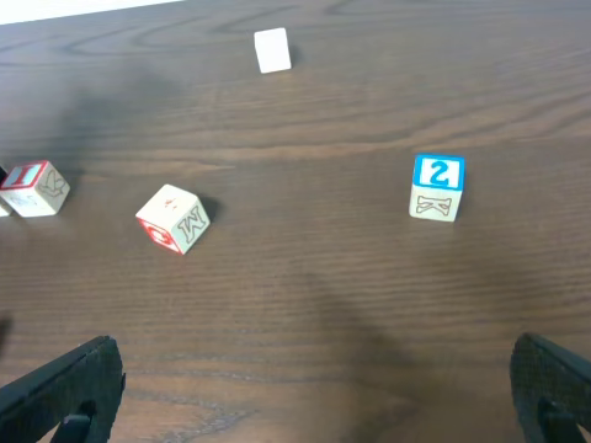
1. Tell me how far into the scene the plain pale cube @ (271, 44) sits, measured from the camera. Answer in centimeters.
Approx. 38.6 centimeters
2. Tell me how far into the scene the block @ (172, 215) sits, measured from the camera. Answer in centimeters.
Approx. 25.2 centimeters
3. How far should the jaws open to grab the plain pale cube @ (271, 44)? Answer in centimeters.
Approx. 3.1 centimeters
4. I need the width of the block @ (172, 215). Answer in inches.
Approx. 1.5 inches
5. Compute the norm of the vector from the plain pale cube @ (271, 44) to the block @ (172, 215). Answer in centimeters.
Approx. 22.0 centimeters
